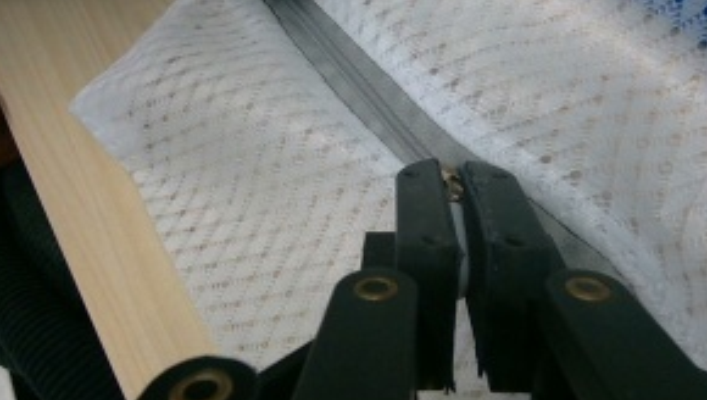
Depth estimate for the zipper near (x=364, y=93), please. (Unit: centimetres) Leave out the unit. 13.9
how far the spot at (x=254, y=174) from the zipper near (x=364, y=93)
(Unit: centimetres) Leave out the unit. 3.8
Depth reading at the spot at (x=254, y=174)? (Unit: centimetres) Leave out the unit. 15.1
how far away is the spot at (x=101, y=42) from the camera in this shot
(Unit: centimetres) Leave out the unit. 19.6
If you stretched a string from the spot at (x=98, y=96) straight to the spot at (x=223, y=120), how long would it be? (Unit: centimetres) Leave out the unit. 3.9
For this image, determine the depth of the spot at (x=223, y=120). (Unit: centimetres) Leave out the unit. 15.3
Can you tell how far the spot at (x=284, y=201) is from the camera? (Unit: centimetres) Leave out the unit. 14.6
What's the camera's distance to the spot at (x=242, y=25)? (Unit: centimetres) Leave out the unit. 16.1
